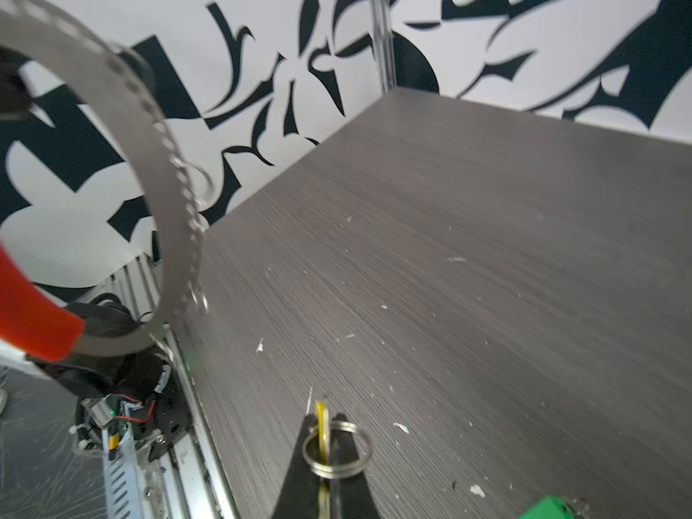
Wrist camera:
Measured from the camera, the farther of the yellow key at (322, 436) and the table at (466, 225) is the table.
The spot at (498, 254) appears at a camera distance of 0.398 m.
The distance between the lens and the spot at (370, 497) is 0.062 m.
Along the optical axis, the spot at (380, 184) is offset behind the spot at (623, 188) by 0.128 m.
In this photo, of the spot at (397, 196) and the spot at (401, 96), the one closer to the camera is the spot at (397, 196).
